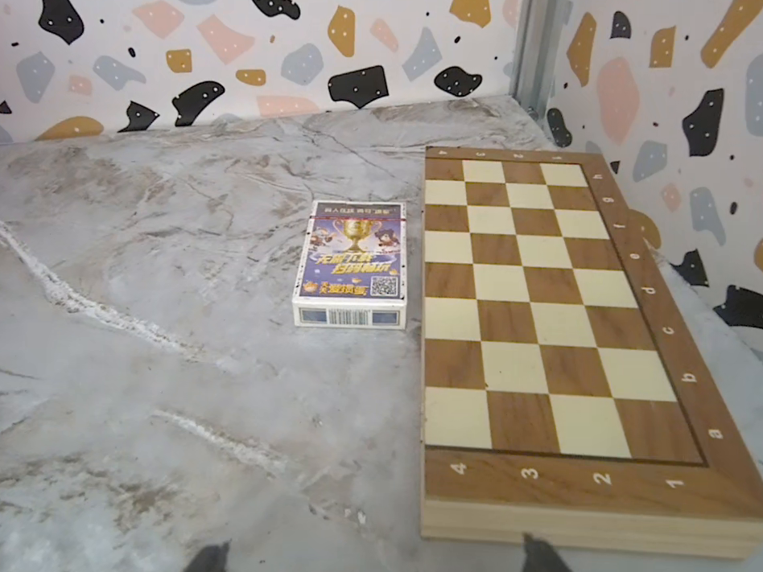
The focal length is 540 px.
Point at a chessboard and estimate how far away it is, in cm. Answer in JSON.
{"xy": [581, 435], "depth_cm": 20.3}
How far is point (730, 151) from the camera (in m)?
0.34
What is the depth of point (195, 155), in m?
0.42
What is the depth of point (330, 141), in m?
0.44
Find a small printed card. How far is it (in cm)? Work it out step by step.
Pixel: (350, 284)
Edge pixels: (301, 263), (406, 265)
Span in the image = √((406 - 301)² + (265 - 263)²) = 105 px
Physical span ≈ 5.7 cm
Distance = focal length × physical span / span in the image = 540 × 5.7 / 105 = 29.3 cm
